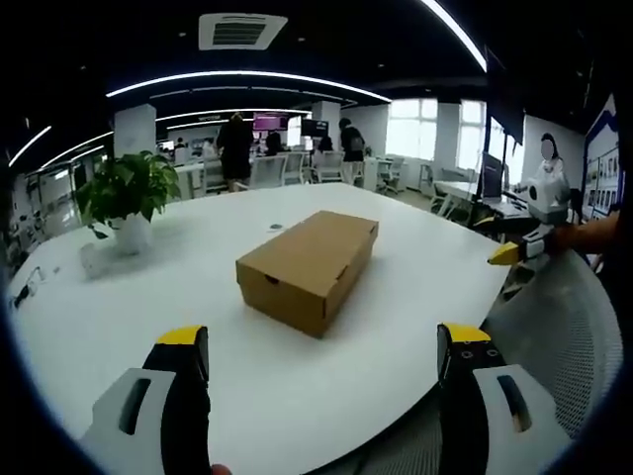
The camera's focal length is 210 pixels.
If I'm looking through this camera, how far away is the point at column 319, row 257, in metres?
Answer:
0.328 metres from the camera.
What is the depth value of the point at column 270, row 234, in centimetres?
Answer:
Depth: 61.3 centimetres.
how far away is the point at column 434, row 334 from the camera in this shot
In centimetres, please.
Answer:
The depth is 28.3 centimetres.
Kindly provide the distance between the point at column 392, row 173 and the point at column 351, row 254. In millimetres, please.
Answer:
It comes to 4804 millimetres.
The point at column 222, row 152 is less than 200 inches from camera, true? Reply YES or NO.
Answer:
YES.
